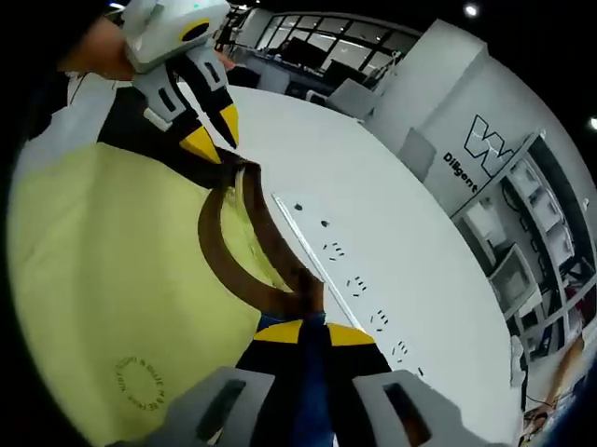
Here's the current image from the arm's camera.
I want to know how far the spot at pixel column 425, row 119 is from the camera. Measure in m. 1.551 meters
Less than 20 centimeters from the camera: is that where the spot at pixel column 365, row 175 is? no
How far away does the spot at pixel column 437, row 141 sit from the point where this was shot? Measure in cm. 169.4 centimeters
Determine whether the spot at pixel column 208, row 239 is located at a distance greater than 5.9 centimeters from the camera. yes
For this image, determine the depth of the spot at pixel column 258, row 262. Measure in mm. 148 millimeters
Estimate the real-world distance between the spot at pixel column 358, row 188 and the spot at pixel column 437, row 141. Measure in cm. 215.3 centimeters
